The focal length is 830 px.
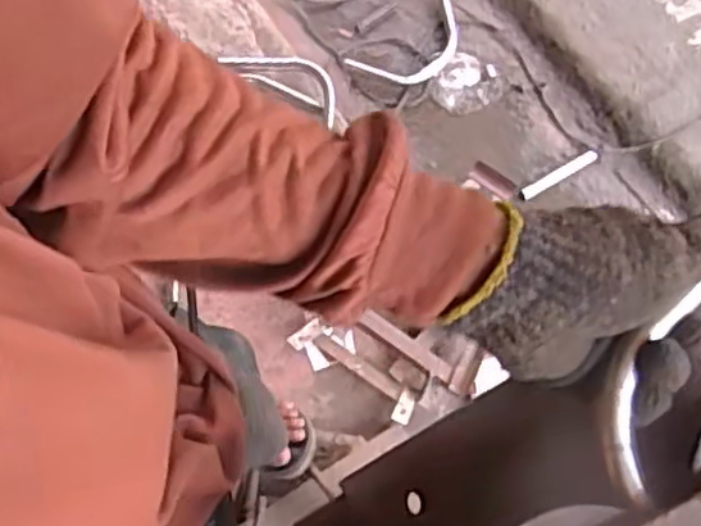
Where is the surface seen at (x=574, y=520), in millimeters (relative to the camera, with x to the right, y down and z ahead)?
(95, 110, 355)

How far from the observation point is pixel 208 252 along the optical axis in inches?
14.26

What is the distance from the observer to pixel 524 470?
1.396 ft

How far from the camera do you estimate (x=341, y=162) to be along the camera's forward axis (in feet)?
1.136

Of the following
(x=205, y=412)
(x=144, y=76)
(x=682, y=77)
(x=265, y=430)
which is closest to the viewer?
(x=144, y=76)

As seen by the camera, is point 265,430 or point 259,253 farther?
point 265,430

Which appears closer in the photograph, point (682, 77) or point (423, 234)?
point (423, 234)

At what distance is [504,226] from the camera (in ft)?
1.147

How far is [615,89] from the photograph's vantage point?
1650 millimetres

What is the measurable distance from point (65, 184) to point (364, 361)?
104.8 cm

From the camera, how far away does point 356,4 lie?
1724mm

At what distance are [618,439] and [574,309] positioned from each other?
0.069m

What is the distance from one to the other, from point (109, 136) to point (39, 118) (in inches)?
1.35

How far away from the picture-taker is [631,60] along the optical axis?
1.670 metres

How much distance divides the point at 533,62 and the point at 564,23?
105 mm

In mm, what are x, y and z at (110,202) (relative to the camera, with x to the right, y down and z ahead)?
(-96, -24, 331)

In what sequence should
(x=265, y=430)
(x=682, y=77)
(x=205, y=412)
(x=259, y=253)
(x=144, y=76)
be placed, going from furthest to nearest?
(x=682, y=77), (x=265, y=430), (x=205, y=412), (x=259, y=253), (x=144, y=76)

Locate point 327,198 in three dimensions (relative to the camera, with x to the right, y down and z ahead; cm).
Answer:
(-1.0, -2.6, 34.2)

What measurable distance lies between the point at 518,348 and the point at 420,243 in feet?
0.219

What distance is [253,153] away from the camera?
0.333 metres

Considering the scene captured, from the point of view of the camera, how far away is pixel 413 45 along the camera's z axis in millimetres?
1704

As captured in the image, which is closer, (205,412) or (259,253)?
(259,253)

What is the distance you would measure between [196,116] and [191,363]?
0.679 feet
